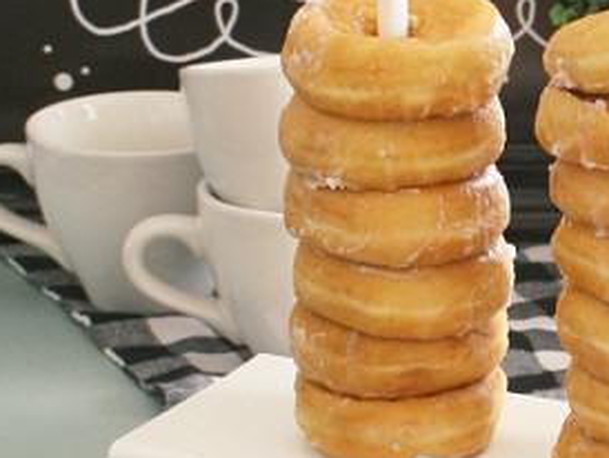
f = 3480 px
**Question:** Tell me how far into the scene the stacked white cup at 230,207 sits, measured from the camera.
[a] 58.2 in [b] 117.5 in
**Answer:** a

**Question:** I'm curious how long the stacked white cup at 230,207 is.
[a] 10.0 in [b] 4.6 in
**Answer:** b

